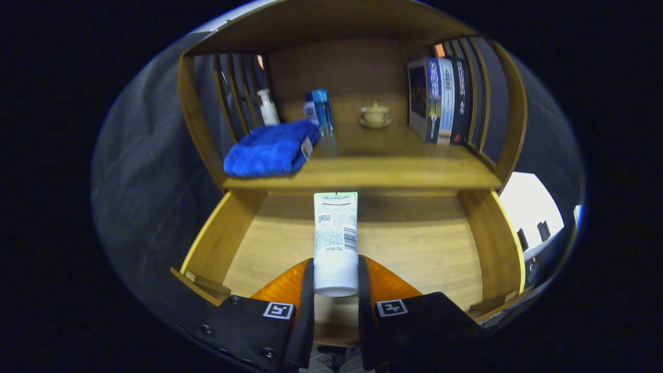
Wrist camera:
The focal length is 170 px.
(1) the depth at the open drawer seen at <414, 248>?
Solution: 0.276 m.
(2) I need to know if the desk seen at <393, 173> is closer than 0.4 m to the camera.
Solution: Yes.
